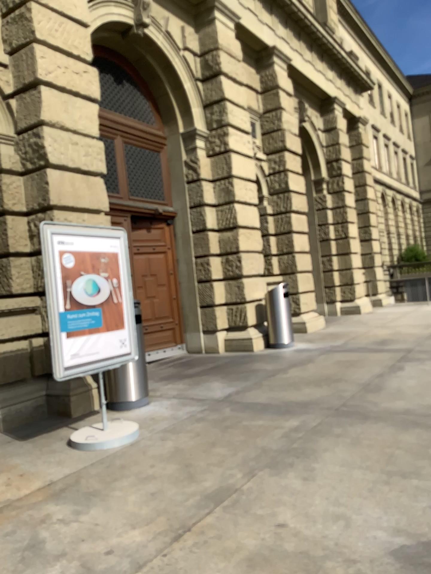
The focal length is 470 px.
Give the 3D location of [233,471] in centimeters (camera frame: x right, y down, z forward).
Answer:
(14, 137, 340)

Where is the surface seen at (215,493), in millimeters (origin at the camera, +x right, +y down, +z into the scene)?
(6, 1387, 3074)

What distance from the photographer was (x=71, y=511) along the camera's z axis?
3033 millimetres

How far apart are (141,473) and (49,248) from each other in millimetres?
2058

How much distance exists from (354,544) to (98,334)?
301 cm

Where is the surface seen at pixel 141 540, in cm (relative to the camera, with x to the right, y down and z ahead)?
(-40, 143, 260)

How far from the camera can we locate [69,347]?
4.29 meters

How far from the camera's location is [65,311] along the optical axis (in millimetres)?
4320

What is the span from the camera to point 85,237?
4.54 metres

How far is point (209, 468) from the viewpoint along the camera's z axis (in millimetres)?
3496

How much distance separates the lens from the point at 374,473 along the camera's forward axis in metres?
3.13

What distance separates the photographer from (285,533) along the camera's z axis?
2.53 metres

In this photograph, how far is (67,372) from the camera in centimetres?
428

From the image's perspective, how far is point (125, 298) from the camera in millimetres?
4949

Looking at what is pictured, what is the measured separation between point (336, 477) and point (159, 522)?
1192 mm
